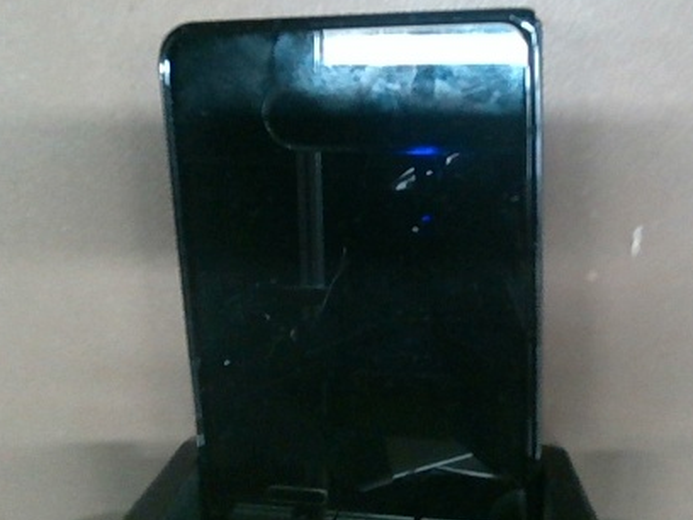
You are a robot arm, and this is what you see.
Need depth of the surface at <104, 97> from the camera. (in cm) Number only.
13.9
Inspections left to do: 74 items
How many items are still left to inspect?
74 items
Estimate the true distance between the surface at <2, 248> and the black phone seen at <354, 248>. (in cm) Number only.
7.7
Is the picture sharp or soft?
The picture is rather soft and grainy, without crisp detail.
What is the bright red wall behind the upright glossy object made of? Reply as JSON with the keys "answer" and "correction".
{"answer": null, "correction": "The background surface is not bright red; it is a plain beige-grey, and its material isn't clear."}
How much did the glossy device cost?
The photo can't show what it cost, so I can't tell.
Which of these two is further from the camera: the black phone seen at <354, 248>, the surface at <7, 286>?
surface at <7, 286>
